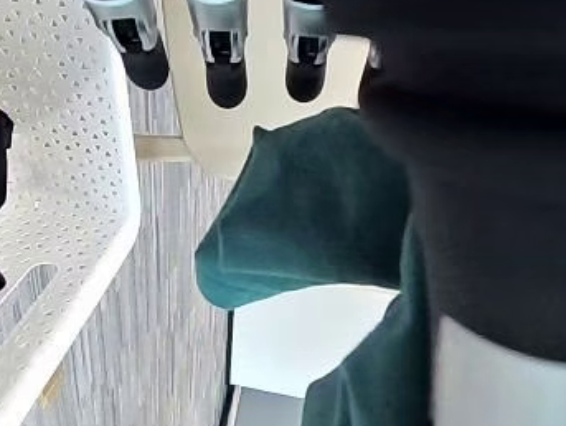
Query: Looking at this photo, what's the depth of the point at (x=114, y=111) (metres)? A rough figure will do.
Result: 0.36 m
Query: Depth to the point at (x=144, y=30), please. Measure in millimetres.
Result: 134 mm
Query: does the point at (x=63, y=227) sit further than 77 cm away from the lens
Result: No
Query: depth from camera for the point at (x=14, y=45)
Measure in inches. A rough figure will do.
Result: 13 in
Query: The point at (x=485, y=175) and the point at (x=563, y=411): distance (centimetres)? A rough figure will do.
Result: 3 cm
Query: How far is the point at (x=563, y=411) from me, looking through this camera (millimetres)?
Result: 63 mm
